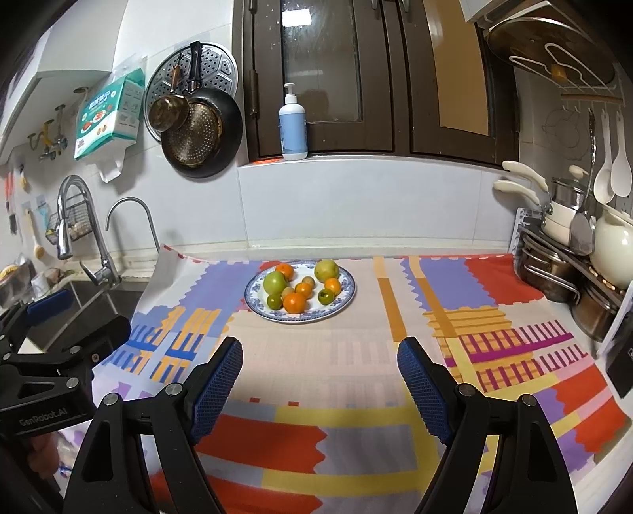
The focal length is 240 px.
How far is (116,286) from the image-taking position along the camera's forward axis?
1.858ft

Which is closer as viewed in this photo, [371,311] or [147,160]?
[371,311]

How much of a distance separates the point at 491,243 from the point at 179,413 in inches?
27.69

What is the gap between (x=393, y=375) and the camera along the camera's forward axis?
28.7 centimetres

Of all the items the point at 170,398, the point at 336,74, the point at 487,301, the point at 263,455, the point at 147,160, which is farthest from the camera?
the point at 147,160

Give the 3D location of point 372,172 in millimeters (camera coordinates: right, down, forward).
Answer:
(112, -215, 486)

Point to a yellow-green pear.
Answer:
(326, 270)

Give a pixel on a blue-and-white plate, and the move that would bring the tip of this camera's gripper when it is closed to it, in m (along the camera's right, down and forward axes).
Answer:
[348,297], offset (0.049, 0.008, 0.302)

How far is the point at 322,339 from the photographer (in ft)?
1.170

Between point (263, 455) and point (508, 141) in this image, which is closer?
point (263, 455)

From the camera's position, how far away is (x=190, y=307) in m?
0.441

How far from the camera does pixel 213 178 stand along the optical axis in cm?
51.1

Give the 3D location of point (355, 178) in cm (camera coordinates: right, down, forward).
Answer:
(7.6, -20.2, 49.5)

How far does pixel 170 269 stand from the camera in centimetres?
53.5

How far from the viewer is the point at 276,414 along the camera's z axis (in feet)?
0.804

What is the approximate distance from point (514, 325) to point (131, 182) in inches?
38.65

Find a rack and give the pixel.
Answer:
(573, 257)

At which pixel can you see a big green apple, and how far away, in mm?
[275, 281], 444 mm

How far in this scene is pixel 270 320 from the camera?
40.1 cm

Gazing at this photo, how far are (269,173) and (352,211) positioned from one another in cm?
20.4

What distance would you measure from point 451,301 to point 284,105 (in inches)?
20.99
